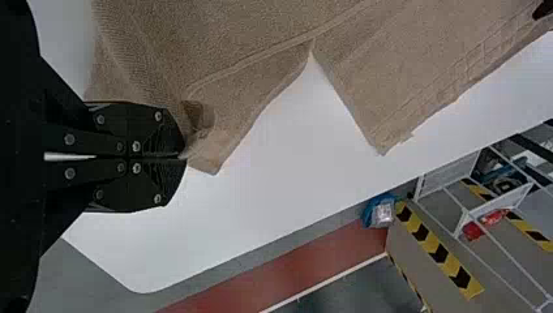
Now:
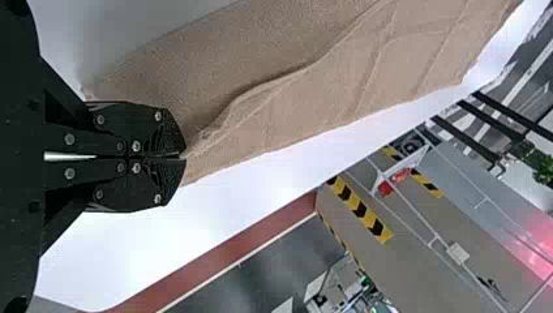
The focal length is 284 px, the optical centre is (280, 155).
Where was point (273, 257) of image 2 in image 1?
[335, 298]
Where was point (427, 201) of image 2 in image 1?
[533, 254]
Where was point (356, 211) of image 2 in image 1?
[434, 255]
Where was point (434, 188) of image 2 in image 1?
[544, 239]
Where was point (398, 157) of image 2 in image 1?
[489, 196]
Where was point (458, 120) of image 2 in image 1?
out of view
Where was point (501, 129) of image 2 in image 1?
out of view
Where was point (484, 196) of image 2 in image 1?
out of view
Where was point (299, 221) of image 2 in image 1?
[366, 260]
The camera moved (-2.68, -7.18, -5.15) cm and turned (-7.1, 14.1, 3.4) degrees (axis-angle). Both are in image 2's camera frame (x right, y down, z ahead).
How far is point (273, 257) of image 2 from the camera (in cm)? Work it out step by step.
In image 1: (335, 298)
Lens distortion: small
With the camera's turn undone = (335, 298) rotated by (7.1, -14.1, -3.4) degrees = (270, 253)
Parallax in y = 253 - 257 = -4 px, too small to triangulate
Depth ≈ 354.7 cm
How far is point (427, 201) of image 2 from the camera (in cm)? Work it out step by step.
In image 1: (533, 254)
Lens distortion: small
With the camera's turn undone = (533, 254) rotated by (7.1, -14.1, -3.4) degrees = (427, 193)
Parallax in y = 193 - 201 = -8 px, too small to triangulate
Depth ≈ 237.3 cm
